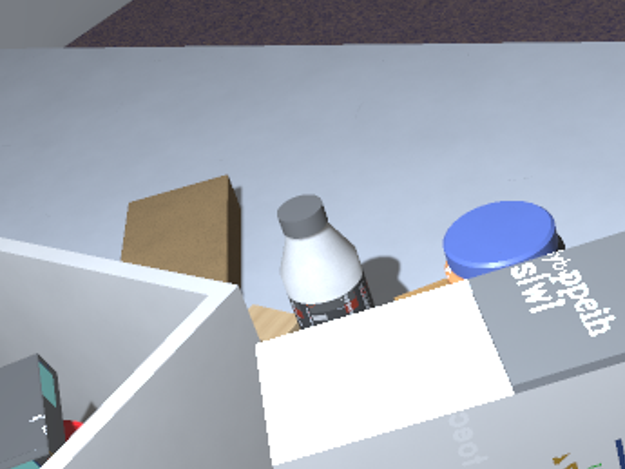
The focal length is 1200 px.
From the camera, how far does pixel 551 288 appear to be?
372mm

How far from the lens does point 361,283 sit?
0.779 metres

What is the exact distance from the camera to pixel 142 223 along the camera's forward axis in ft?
3.333

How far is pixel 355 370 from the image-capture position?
1.200 ft

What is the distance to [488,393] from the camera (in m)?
0.341

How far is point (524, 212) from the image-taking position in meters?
0.718

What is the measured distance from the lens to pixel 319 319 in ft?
2.548
